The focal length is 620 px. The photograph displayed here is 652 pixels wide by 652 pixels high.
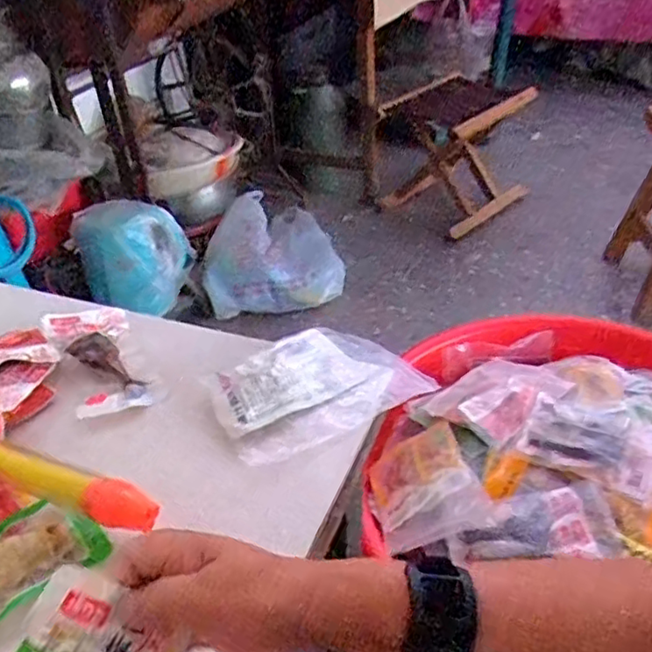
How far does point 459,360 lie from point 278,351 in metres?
0.560

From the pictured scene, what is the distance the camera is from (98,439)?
1.763 feet

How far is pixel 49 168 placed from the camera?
1.203 meters

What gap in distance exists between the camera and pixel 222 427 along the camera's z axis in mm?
529

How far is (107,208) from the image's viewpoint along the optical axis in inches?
46.87

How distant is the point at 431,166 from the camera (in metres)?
1.676

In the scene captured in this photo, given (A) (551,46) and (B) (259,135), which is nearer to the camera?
(B) (259,135)

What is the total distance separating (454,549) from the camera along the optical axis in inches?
29.99

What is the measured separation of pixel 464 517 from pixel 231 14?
1.203 metres

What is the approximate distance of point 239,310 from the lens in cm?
142.0

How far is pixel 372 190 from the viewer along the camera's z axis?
64.65 inches

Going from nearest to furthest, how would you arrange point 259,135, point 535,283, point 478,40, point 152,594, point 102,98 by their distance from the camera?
point 152,594
point 102,98
point 535,283
point 259,135
point 478,40

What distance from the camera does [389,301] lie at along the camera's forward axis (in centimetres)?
144.3

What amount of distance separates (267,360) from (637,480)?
50.8 cm

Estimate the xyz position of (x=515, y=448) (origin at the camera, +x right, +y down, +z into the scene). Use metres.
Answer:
(0.250, 0.161, 0.821)

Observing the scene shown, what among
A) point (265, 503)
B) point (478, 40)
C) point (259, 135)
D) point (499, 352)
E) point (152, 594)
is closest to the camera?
point (152, 594)

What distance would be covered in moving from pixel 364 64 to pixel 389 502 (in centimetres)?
110.3

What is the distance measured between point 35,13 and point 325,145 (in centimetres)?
89.3

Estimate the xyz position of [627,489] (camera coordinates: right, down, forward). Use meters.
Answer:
(0.369, 0.200, 0.764)

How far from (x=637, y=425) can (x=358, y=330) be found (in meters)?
0.739

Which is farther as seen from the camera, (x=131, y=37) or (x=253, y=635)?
(x=131, y=37)

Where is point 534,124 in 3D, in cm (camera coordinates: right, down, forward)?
(55.7, -54.1, 167.2)

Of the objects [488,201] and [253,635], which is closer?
[253,635]
